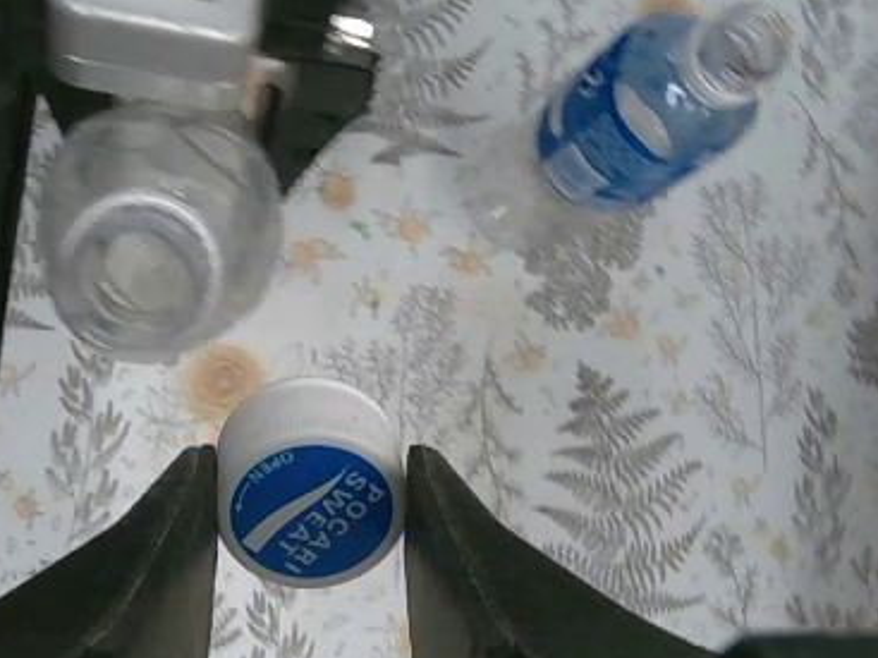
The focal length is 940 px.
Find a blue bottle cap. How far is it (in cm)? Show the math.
Position in the image: (312, 527)
Edge pixels: (311, 379), (311, 587)
Size in pixels = 587 - 379 = 208 px
True size ≈ 3.2 cm
Depth = focal length × true size / size in pixels = 940 × 3.2 / 208 = 14.5 cm
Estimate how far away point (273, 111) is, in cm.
23.1
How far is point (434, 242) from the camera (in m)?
0.497
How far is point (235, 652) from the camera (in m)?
0.461
